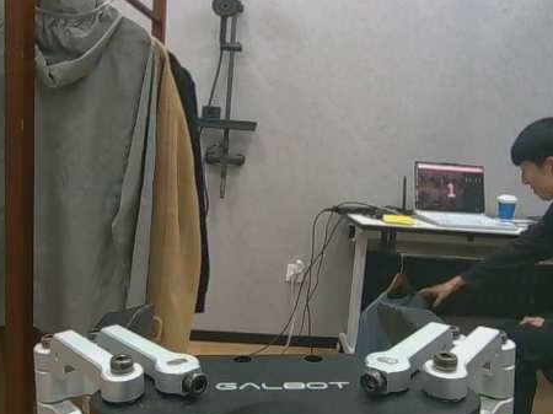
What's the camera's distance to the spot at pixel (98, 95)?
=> ~879 millimeters
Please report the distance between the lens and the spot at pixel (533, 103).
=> ~2495 millimeters
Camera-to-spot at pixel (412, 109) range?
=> ~2440 millimeters
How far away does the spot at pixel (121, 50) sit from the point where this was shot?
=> ~879 millimeters
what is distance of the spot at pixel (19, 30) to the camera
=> ~780 millimeters
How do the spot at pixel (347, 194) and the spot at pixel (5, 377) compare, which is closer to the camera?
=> the spot at pixel (5, 377)
